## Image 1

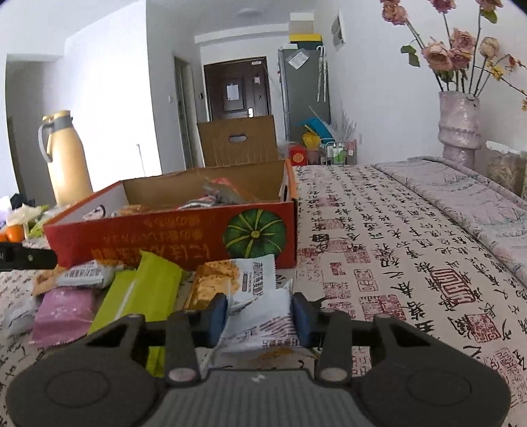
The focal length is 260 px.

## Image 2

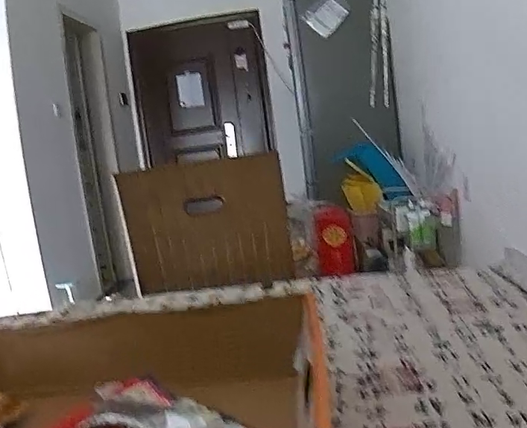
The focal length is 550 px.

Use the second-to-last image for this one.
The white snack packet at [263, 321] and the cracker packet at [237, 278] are 4.1 inches apart.
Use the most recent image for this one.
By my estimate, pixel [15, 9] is 108.2 inches from the camera.
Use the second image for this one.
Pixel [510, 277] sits 25.3 inches from the camera.
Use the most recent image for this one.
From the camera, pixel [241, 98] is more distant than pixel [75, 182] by 54.2 inches.
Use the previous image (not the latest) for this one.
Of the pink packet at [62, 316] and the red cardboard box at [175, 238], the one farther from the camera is the red cardboard box.
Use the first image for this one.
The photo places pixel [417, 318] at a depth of 6.4 inches.
